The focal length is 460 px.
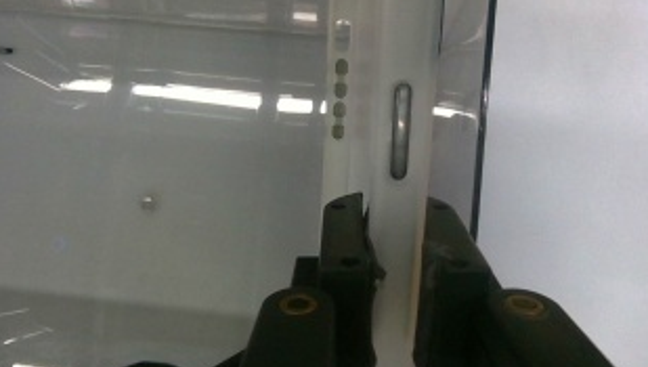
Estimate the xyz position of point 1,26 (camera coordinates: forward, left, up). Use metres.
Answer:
(0.216, 0.147, 0.071)

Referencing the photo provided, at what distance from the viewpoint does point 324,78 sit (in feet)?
0.666

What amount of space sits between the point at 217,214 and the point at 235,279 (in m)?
0.029

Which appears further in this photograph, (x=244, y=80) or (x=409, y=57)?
(x=244, y=80)

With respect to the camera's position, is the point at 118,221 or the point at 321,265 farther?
the point at 118,221

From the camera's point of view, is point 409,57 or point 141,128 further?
point 141,128

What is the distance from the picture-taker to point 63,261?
20.0 cm

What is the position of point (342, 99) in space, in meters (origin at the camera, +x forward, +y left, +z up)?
(0.178, -0.008, 0.032)

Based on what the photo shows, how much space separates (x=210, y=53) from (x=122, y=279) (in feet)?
0.349

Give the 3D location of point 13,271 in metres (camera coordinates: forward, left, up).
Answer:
(0.201, 0.135, -0.039)

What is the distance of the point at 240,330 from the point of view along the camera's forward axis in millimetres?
191

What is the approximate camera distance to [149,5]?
0.212m

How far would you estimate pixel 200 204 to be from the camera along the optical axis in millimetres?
199

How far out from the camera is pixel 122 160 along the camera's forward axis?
204 millimetres

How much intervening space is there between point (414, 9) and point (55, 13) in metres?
0.203

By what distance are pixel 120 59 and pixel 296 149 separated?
90 millimetres

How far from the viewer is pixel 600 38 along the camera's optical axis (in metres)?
0.198

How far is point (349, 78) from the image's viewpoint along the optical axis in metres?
0.177

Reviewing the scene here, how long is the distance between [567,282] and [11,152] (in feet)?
0.815

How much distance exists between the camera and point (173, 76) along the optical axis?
0.207 metres

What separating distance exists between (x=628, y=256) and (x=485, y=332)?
0.154 meters
